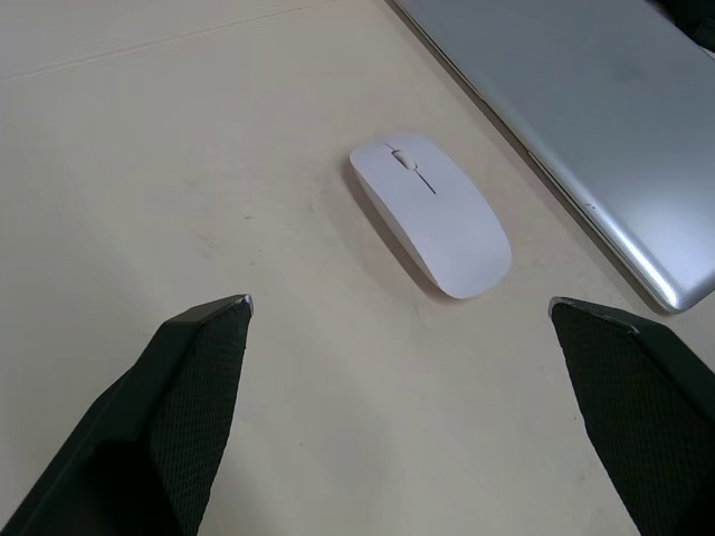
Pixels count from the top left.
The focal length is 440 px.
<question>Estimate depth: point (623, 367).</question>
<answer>roughly 74 millimeters</answer>
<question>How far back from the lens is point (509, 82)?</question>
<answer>roughly 321 millimeters</answer>
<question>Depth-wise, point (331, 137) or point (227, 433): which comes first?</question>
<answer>point (227, 433)</answer>
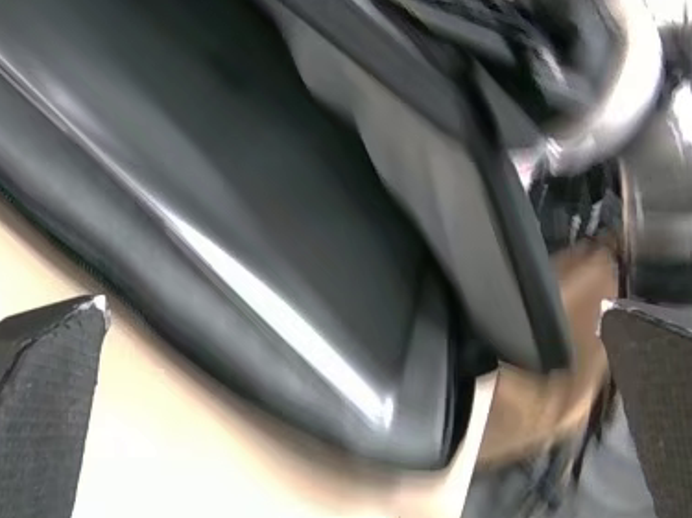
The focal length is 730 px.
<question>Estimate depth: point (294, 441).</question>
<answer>roughly 274 millimeters</answer>
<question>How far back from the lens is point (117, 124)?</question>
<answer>roughly 276 millimeters</answer>
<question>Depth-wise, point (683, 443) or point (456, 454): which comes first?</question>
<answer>point (683, 443)</answer>
